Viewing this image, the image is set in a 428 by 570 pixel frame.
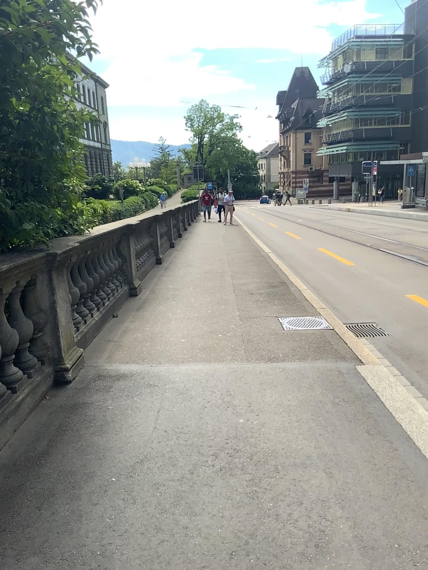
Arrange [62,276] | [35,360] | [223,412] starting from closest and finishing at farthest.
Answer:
[223,412] < [35,360] < [62,276]

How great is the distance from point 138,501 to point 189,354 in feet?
6.89

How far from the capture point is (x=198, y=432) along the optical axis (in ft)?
9.66

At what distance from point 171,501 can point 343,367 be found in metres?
2.15

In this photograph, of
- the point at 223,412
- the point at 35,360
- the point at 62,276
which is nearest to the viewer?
the point at 223,412

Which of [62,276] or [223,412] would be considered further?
[62,276]

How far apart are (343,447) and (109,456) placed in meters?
1.35

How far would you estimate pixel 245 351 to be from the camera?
4.43 metres

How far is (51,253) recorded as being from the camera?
3.46 meters

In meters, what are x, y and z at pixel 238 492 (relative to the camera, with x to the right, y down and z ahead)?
(0.13, 1.06, 2.34)

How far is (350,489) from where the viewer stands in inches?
92.7

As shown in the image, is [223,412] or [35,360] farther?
[35,360]

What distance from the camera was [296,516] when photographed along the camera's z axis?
2.17 metres

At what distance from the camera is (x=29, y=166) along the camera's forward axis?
3.47m

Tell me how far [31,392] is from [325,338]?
2845 mm

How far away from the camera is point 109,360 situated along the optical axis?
13.8ft

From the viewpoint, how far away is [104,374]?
391cm

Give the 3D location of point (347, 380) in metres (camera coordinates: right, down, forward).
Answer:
(1.05, 0.80, 3.71)

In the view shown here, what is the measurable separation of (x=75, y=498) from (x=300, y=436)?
1.34m

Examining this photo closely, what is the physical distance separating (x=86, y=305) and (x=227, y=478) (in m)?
2.75

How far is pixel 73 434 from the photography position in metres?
2.92

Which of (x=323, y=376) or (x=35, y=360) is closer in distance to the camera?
(x=35, y=360)

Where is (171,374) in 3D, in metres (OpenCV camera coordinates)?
(-0.34, 0.78, 3.88)
